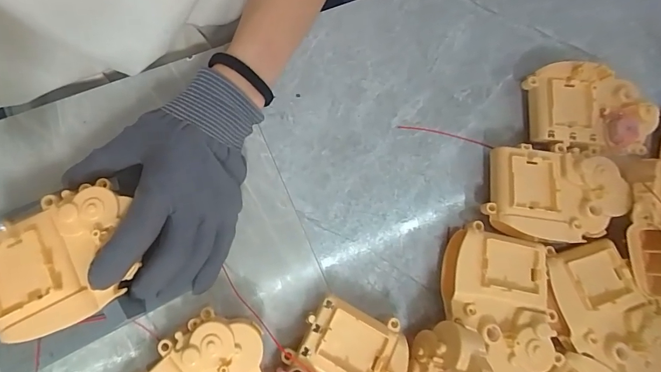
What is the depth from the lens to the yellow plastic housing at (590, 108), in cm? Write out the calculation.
Edge pixels: (521, 88), (659, 112)
Real size across the view ≈ 11.4 cm
Size in pixels = √((659 − 521)² + (112 − 88)²) = 140 px
Focal length ≈ 390 px
Distance = focal length × real size ÷ size in pixels = 390 × 11.4 ÷ 140 = 31.8 cm
